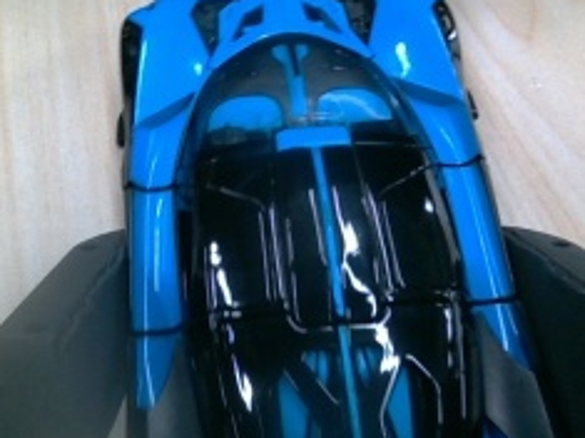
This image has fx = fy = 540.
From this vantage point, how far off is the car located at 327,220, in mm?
71 mm

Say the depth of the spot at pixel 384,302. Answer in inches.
2.7 in

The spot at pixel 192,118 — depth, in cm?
8.3 cm

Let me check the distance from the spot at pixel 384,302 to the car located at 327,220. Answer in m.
0.013 m

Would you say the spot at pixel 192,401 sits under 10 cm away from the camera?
Yep

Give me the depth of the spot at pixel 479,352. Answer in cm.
7.2 cm

